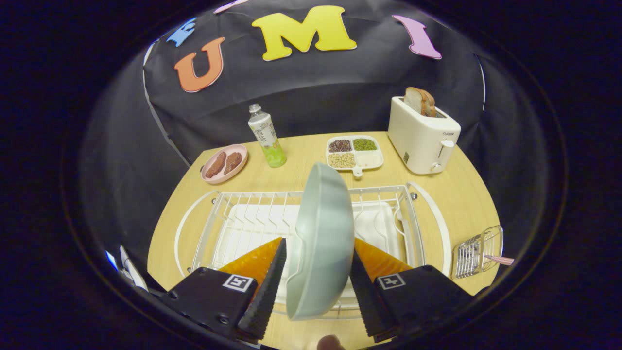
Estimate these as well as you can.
In the real world, how wide is the divided tray at 355,152 in inches? Format: JSON
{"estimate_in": 7.1}

Seen from the camera, which is farther off, the pink dish at 224,164 or the dish rack at 233,219? Format: JSON
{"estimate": "pink dish"}

Which would the camera see as farther away: the bottle at 266,135 or the toaster at 422,138? Format: JSON
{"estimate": "bottle"}

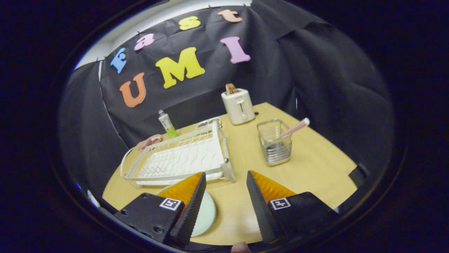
Seen from the camera, which is farther off, the tabletop at 309,169 or the tube at 167,124? Format: JSON
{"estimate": "tube"}

Which would the camera see as farther away: the cream toaster at 238,105 or the spoon at 295,128? Format: JSON
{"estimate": "cream toaster"}

